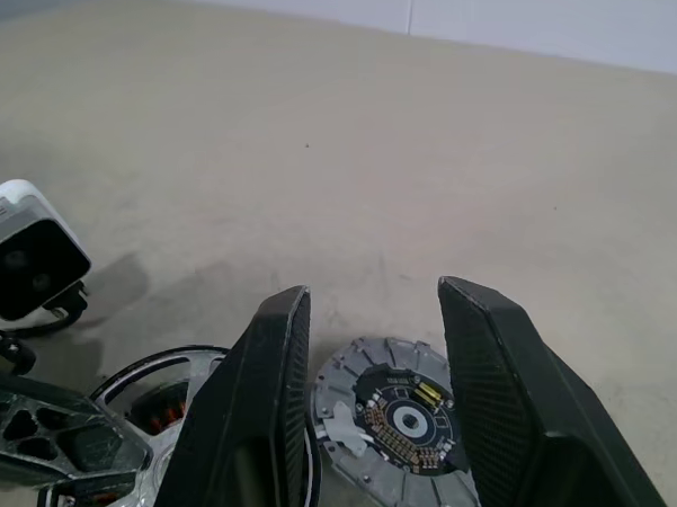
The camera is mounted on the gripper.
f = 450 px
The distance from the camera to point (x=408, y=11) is 65.0 cm.
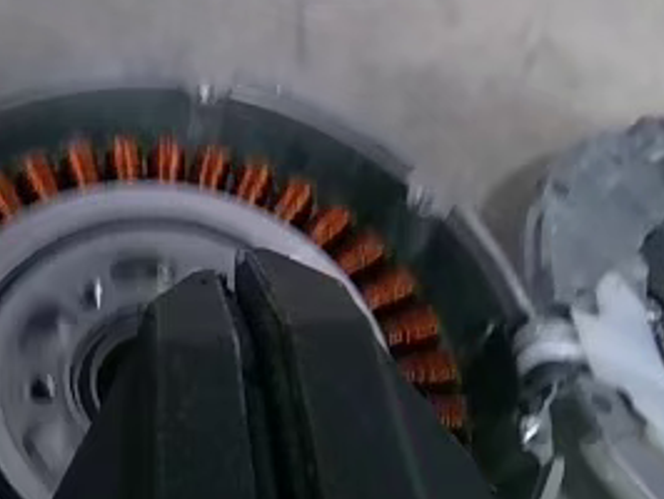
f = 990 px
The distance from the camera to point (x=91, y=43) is 17.9 cm.
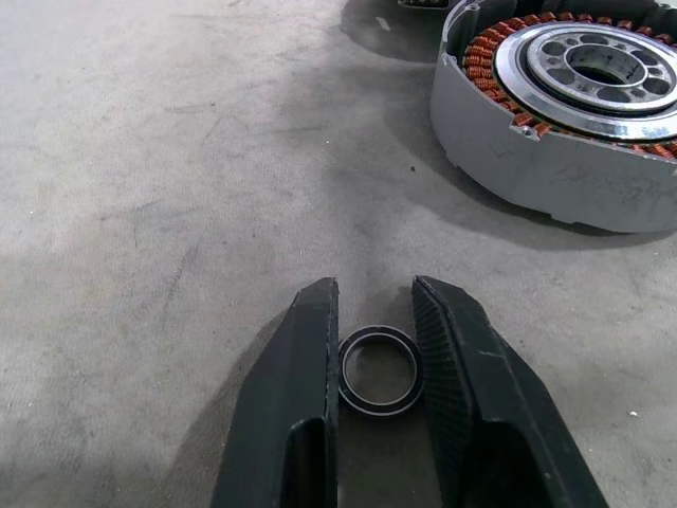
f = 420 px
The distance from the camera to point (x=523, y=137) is 9.8 cm.
